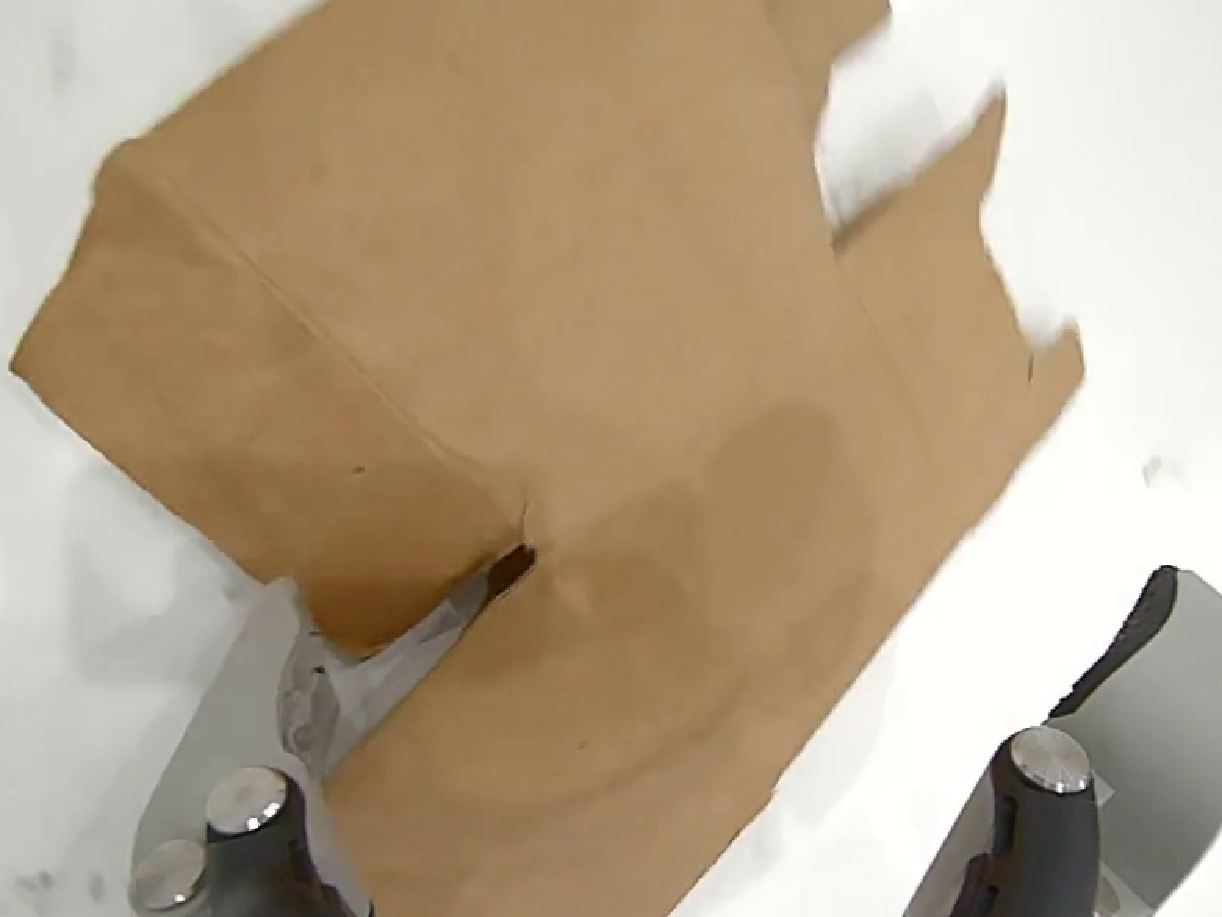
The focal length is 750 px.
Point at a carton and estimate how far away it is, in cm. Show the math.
Position in the image: (609, 362)
Endpoints: (319, 3), (830, 709)
Apparent span = sqrt((830 - 319)^2 + (709 - 3)^2) = 872 px
Real span: about 15.8 cm
Distance from the camera = focal length * real span / apparent span = 750 * 15.8 / 872 = 13.6 cm
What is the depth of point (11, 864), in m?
0.110
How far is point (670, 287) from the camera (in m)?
0.140
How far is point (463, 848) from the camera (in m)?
0.133
